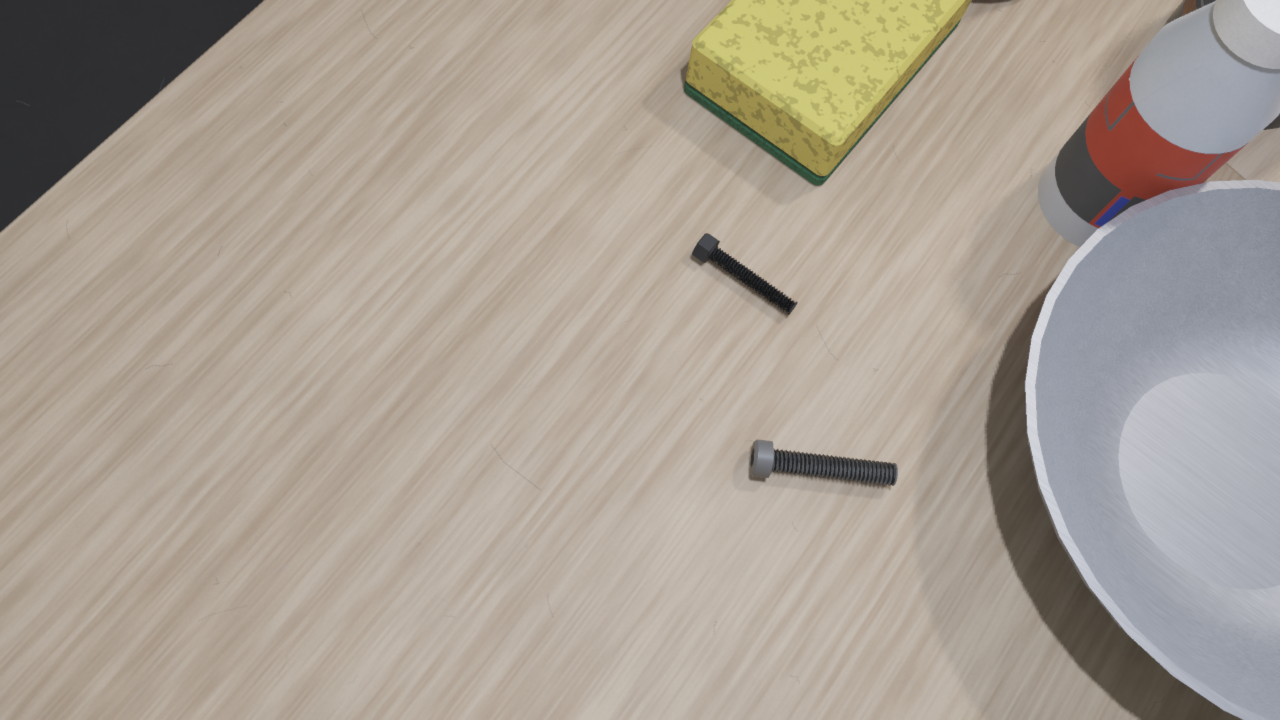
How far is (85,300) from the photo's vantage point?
35.8cm

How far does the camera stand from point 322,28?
0.403m

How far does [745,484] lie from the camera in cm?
35.2

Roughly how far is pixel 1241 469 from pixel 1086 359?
66 millimetres

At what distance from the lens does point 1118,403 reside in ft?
1.206

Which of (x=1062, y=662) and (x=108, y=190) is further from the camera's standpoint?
(x=108, y=190)

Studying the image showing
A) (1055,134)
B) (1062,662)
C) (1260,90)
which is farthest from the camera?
(1055,134)

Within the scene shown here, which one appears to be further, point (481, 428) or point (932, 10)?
point (932, 10)

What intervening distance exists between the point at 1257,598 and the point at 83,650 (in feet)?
1.225

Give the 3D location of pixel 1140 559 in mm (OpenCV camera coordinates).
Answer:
(166, 66, 348)

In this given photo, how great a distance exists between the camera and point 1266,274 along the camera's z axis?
370 millimetres

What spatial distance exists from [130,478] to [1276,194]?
0.388m

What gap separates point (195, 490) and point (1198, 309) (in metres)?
0.349

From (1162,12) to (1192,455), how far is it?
0.194 meters

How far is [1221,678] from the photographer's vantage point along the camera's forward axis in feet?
1.028

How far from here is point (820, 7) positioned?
1.267 ft

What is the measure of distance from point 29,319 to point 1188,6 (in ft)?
1.451

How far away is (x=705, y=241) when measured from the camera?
0.373 m

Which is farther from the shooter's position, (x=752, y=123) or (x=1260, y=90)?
(x=752, y=123)

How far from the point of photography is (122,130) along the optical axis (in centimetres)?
38.2

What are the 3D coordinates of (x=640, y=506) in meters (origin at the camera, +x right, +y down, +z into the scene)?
(0.000, 0.048, 0.347)

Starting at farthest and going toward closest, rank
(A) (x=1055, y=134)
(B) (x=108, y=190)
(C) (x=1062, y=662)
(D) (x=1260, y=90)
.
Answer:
(A) (x=1055, y=134)
(B) (x=108, y=190)
(C) (x=1062, y=662)
(D) (x=1260, y=90)

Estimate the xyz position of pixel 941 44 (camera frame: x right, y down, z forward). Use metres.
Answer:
(0.120, -0.126, 0.419)
